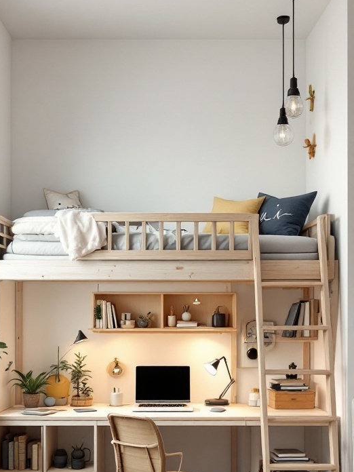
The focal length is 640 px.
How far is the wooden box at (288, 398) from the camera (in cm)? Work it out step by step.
Edge pixels: (267, 399), (315, 399)
Actual size ≈ 32.4 cm
Apparent size = 315 − 267 = 48 px
Distance = focal length × actual size / apparent size = 640 × 32.4 / 48 = 432.0 cm
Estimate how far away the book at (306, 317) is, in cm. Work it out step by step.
Edge pixels: (306, 301), (306, 337)
Actual size ≈ 24.5 cm
Apparent size = 337 − 301 = 36 px
Distance = focal length × actual size / apparent size = 640 × 24.5 / 36 = 435.6 cm
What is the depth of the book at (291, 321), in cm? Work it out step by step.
Edge pixels: (294, 303), (288, 337)
Actual size ≈ 24.2 cm
Apparent size = √((294 − 288)² + (337 − 303)²) = 35 px
Distance = focal length × actual size / apparent size = 640 × 24.2 / 35 = 442.5 cm
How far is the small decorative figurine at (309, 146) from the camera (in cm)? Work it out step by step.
Edge pixels: (315, 134), (310, 159)
Actual size ≈ 18.8 cm
Apparent size = √((315 − 310)² + (159 − 134)²) = 25 px
Distance = focal length × actual size / apparent size = 640 × 18.8 / 25 = 481.3 cm
